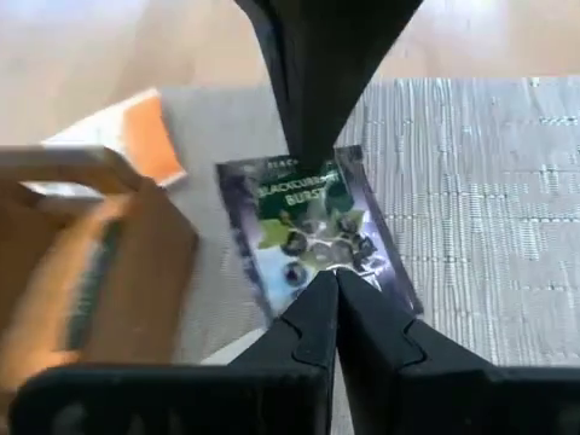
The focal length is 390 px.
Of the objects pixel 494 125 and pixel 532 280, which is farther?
pixel 494 125

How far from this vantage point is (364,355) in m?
0.076

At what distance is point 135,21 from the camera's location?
0.957ft

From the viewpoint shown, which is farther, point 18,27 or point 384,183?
point 18,27

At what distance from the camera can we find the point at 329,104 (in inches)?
5.58

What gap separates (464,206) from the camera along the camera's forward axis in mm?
176

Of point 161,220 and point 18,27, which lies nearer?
point 161,220

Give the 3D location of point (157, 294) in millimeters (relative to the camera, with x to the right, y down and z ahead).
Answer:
(-50, 29, 149)

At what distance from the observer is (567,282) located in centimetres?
15.3

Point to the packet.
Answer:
[309, 230]

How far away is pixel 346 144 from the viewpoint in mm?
203

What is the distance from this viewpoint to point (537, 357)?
0.141 meters

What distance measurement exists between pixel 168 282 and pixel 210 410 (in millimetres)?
128

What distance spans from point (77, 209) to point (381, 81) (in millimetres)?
168

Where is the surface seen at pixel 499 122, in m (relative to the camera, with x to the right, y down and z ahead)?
(0.108, -0.049, 0.197)

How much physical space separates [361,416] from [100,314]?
0.275 feet

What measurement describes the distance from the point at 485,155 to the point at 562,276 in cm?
6.6

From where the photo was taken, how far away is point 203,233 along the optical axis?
188 mm
